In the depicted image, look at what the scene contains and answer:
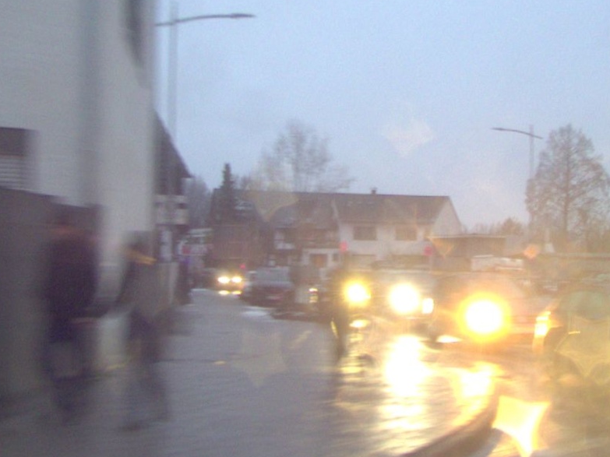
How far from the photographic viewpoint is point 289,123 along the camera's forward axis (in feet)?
82.8

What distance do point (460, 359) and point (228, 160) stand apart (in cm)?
6693

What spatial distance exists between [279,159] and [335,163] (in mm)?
2316

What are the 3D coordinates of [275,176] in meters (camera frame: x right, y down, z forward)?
(-0.95, -1.58, 24.86)

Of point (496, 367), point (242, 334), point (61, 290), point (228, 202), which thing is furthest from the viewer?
point (228, 202)

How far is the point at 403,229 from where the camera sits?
78.6m

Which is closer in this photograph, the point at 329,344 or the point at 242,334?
the point at 329,344

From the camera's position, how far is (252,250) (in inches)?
1925

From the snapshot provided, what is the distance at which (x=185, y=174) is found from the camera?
3719 cm

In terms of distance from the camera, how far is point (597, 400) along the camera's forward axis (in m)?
9.29

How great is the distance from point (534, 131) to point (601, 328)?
1215 inches

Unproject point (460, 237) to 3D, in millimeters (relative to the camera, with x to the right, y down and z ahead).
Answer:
(15311, 845, 76054)

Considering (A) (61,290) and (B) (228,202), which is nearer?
(A) (61,290)

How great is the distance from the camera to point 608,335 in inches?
372

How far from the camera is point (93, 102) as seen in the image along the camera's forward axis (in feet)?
30.9

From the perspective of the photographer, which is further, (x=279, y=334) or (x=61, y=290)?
(x=279, y=334)

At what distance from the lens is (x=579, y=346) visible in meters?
10.2

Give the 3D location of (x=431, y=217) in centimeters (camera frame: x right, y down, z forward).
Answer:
(1278, -103, 7811)

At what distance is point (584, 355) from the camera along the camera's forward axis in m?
10.0

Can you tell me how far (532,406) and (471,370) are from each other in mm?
2654

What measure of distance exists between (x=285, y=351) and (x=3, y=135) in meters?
6.28

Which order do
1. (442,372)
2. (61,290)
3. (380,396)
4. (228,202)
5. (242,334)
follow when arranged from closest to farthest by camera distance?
(61,290)
(380,396)
(442,372)
(242,334)
(228,202)

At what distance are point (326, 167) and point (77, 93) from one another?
51.0ft
